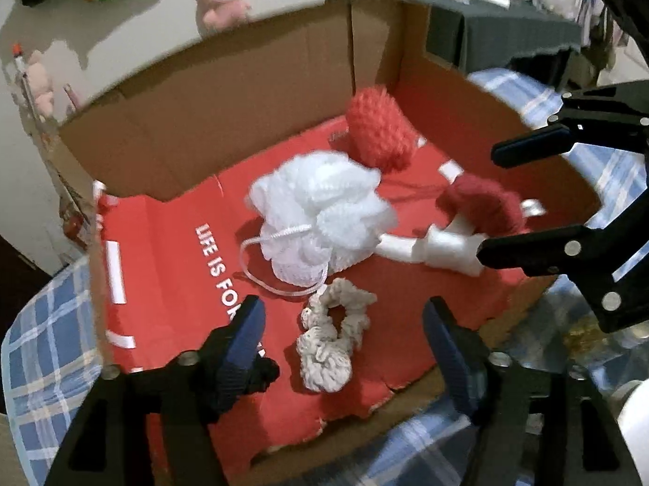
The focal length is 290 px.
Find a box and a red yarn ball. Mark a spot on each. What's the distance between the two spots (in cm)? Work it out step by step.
Box: pixel (255, 85), depth ≈ 23.0 cm
Red yarn ball: pixel (385, 140), depth ≈ 24.4 cm
Difference in the image plane ≈ 12.7 cm
Depth difference = 24.4 − 23.0 = 1.4 cm
Distance = √(difference in the image plane² + depth difference²) = √(12.7² + 1.4²) = 12.8 cm
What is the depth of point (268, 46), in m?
0.21
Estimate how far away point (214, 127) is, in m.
0.24
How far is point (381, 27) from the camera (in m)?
0.24
